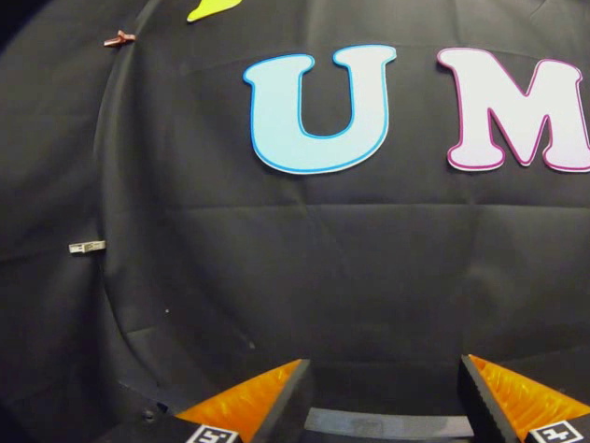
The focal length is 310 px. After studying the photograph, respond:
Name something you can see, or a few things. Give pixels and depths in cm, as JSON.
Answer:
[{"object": "black booth wall", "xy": [391, 264], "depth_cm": 55.8}]

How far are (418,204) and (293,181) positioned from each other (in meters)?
0.25

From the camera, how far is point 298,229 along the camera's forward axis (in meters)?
0.60

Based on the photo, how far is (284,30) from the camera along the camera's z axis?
586mm

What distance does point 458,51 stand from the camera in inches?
18.90

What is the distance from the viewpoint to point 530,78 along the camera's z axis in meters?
0.44

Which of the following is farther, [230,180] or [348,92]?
[230,180]

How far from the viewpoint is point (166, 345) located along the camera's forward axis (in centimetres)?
75.8

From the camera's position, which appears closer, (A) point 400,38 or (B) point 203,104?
(A) point 400,38

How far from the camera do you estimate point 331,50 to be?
558 millimetres

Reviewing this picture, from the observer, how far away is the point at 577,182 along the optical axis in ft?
1.40

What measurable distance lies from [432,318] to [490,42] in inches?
27.91

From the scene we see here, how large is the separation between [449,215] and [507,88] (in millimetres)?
341

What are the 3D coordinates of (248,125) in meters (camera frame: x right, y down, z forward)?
(-0.109, -0.228, 0.618)

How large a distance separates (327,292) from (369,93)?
46.2cm

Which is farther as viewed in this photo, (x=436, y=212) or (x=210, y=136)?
(x=210, y=136)

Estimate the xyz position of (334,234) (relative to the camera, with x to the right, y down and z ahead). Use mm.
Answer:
(76, 28, 584)

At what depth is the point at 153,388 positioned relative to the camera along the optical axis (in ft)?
2.57
